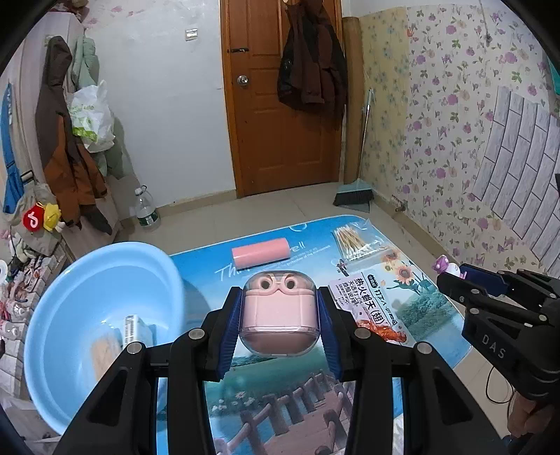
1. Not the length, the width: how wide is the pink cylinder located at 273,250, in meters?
0.03 meters
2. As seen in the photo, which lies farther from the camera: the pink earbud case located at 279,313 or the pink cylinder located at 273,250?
the pink cylinder
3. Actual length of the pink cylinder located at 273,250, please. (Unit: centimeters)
8 centimeters
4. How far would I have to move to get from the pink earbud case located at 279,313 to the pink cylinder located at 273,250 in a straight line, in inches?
9 inches
